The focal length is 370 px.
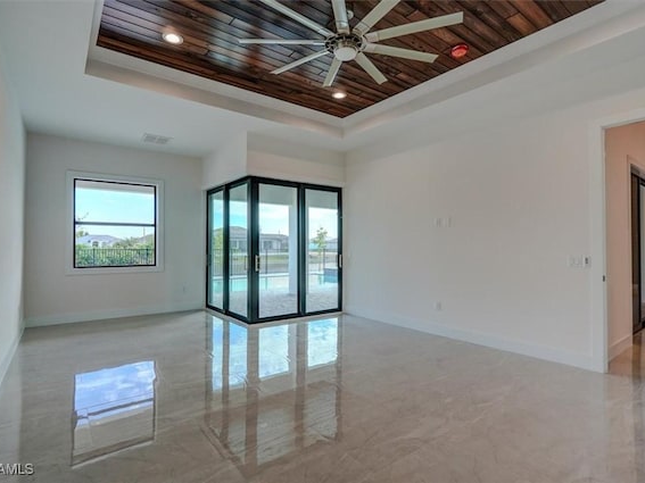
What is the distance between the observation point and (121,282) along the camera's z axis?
21.2 feet

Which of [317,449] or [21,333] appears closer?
[317,449]

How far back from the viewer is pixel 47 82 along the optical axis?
3.91 meters

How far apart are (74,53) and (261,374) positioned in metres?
3.44

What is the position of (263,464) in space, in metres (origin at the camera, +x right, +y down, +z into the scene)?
(-0.35, 1.32, 2.20)

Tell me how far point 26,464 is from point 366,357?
10.00 feet

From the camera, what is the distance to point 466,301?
4957 millimetres

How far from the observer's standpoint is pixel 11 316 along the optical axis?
430 cm

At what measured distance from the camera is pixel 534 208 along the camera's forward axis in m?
4.31

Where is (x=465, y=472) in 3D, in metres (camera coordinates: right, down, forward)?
(0.81, 1.31, 2.13)

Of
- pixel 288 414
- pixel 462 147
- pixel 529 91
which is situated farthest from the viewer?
pixel 462 147

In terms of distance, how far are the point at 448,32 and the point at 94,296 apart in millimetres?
6348

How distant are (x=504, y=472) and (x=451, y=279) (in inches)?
127

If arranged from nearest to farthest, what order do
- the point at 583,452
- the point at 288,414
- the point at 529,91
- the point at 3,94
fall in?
the point at 583,452 < the point at 288,414 < the point at 3,94 < the point at 529,91

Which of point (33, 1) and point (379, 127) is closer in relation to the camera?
point (33, 1)

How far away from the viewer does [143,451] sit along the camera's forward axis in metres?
2.32

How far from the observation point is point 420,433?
8.35ft

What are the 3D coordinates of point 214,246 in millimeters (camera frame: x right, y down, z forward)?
(-2056, 86, 7066)

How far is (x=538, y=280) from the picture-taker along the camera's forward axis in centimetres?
427

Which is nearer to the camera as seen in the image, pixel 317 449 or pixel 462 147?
pixel 317 449

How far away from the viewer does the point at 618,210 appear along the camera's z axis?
4450 millimetres

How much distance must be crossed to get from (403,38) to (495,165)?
209 centimetres

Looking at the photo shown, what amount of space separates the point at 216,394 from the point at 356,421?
125 cm
